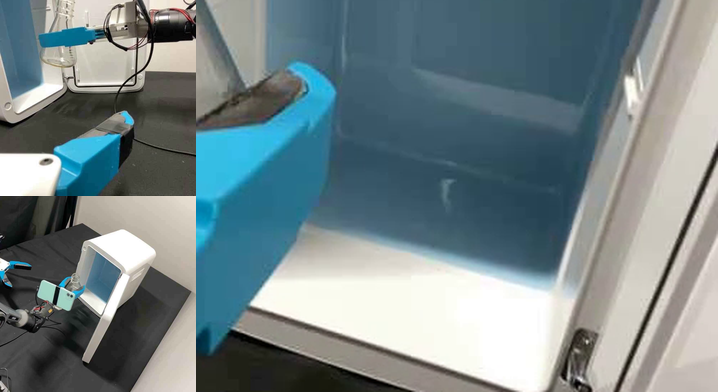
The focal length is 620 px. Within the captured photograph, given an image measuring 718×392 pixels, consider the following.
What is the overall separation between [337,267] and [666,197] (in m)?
0.212

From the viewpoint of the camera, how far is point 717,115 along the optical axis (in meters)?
0.216

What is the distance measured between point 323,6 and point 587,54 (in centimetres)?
19.1

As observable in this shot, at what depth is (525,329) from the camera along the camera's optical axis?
0.368m

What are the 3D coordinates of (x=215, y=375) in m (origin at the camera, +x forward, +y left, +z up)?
(0.339, 0.132, -0.098)

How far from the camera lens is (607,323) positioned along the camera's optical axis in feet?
0.953

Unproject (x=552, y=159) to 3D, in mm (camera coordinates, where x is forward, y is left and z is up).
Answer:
(488, -73, 28)

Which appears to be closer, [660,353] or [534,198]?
[660,353]

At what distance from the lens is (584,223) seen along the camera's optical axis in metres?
0.348

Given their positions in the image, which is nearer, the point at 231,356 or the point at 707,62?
the point at 707,62

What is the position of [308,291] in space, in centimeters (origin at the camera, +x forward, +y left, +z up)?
(36.4, 8.7, -5.6)

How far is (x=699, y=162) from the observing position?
224 mm

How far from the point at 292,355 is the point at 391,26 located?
0.247 meters

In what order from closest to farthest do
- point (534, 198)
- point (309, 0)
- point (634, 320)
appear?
1. point (634, 320)
2. point (309, 0)
3. point (534, 198)

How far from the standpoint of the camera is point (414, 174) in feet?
1.604

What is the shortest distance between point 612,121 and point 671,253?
9.3 centimetres

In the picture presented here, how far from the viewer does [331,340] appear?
0.346 meters

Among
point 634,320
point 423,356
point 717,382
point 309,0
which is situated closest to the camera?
point 717,382

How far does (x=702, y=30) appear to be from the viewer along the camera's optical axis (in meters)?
0.227

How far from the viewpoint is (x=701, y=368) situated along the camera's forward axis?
227 millimetres

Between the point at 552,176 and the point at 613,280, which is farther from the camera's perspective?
the point at 552,176

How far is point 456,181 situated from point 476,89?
0.073 meters

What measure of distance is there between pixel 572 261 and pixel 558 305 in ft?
0.089
